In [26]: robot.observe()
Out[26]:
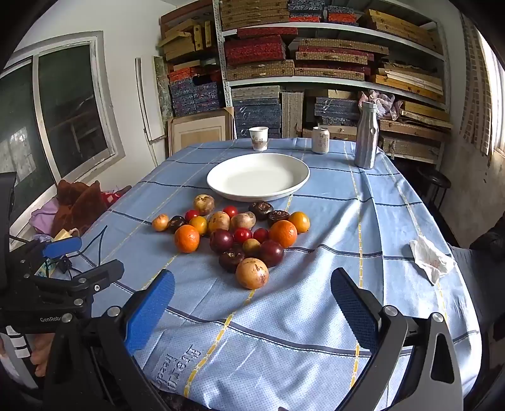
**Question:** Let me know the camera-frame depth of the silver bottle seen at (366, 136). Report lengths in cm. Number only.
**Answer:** 47.7

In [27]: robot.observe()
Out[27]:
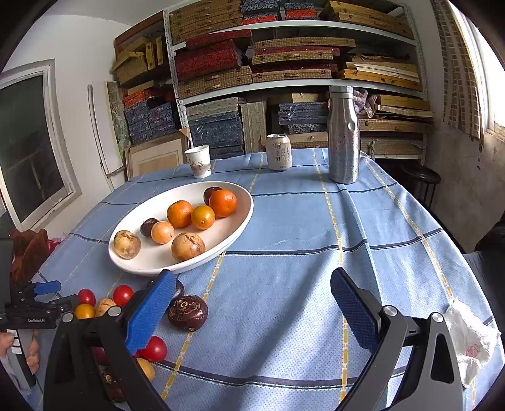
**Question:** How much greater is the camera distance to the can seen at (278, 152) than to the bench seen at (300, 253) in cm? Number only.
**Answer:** 22.2

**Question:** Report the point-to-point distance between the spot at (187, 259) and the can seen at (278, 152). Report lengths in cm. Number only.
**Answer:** 35.0

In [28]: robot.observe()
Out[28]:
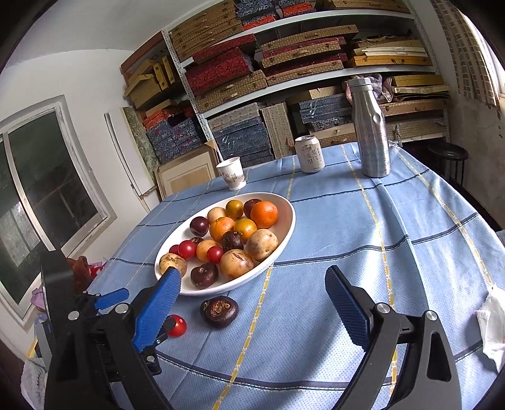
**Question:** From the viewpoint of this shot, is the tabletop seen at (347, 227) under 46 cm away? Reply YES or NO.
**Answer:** YES.

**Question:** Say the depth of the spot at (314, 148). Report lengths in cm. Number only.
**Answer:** 44.0

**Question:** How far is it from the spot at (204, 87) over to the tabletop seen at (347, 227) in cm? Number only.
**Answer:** 128.6

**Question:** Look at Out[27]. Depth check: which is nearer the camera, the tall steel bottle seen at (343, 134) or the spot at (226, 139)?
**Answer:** tall steel bottle seen at (343, 134)

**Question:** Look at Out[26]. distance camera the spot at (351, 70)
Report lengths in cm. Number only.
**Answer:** 101.1

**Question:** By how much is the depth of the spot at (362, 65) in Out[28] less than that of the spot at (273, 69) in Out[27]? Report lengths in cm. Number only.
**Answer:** 23.6

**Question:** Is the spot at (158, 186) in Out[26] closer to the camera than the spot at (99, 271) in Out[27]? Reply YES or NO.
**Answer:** NO.

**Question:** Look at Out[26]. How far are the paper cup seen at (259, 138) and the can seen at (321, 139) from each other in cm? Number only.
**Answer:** 22.5

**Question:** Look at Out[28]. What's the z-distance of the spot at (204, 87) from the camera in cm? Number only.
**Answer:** 107.7

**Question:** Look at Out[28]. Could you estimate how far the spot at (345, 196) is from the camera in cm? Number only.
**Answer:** 33.8

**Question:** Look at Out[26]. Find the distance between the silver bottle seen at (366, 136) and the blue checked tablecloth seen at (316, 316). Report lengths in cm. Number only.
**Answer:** 52.1

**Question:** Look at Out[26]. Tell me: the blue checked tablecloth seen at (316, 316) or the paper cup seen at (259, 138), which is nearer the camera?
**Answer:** blue checked tablecloth

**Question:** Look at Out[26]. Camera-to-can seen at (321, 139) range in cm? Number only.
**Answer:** 60.8

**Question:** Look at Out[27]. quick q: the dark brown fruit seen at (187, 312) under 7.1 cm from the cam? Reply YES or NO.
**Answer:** NO.

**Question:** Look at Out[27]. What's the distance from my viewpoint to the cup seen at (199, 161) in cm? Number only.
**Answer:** 51.3

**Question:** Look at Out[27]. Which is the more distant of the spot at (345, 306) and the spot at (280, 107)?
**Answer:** spot at (280, 107)

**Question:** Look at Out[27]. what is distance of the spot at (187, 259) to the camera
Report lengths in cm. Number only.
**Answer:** 22.2

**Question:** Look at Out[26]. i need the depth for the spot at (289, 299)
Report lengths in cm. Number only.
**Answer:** 22.0

